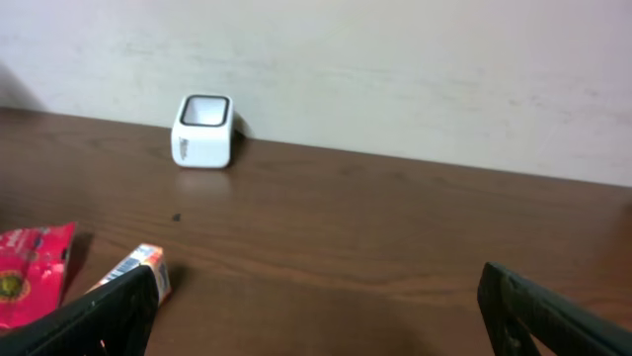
Q: How much approach distance remains between the fingertips and the packet near (x=34, y=247), in mm? A rough figure will do.
A: 166mm
Q: how much left or right till im lined up with the packet near (x=34, y=247)
Report lengths in mm. A rough figure will do.
A: left: 259mm
